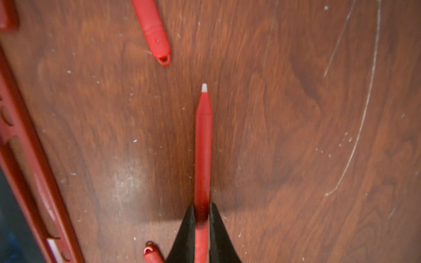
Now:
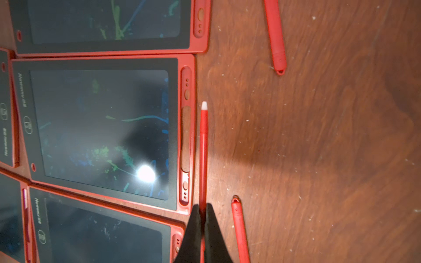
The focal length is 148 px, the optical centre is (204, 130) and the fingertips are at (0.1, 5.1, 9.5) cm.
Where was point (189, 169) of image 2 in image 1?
[60, 232]
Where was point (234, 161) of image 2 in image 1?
[133, 201]
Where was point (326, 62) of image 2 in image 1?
[225, 40]
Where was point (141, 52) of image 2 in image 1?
out of view
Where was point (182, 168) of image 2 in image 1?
[49, 234]
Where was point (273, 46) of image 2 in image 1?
[141, 16]
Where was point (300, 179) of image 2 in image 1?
[221, 198]
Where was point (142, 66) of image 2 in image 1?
out of view
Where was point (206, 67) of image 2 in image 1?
[29, 60]
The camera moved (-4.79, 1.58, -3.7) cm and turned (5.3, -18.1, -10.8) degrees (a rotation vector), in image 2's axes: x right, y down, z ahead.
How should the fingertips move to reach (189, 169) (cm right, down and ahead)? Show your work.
In image 1: (60, 232)
Lens distortion: small
Without the rotation = (60, 232) rotated by (-5.3, 18.1, 10.8) degrees = (113, 207)
Shift in x = 113 - 189 = -76 px
Pixels from centre = 113 - 204 = -91 px
Depth = (focal length × move right - pixels from centre × move ahead) / shift = (148 × (-4.79) - (-91) × (-3.7)) / (-76) = (-708.92 - 336.7) / (-76) = -1045.62 / (-76) = 13.8 cm
Right of the camera ≈ -1.4 cm
Down from the camera ≈ 3.4 cm
From the fingertips = (right, down, depth) - fingertips = (-1.4, 3.4, 13.8) - (0.1, 5.1, 9.5) = (-1.5, -1.7, 4.3) cm
Between the fingers? no
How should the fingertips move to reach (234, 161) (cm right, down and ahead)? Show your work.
In image 1: (133, 201)
Lens distortion: small
Without the rotation = (133, 201) rotated by (-5.3, 18.1, 10.8) degrees = (170, 200)
Shift in x = 170 - 234 = -64 px
Pixels from centre = 170 - 204 = -34 px
Depth = (focal length × move right - pixels from centre × move ahead) / shift = (148 × (-4.79) - (-34) × (-3.7)) / (-64) = (-708.92 - 125.8) / (-64) = -834.72 / (-64) = 13.0 cm
Right of the camera = (x - centre x) × depth / focal length = (234 - 204) × 13.0 / 148 = 2.6 cm
Down from the camera = (y - centre y) × depth / focal length = (161 - 130) × 13.0 / 148 = 2.7 cm
From the fingertips = (right, down, depth) - fingertips = (2.6, 2.7, 13.0) - (0.1, 5.1, 9.5) = (2.5, -2.4, 3.5) cm
Between the fingers? no
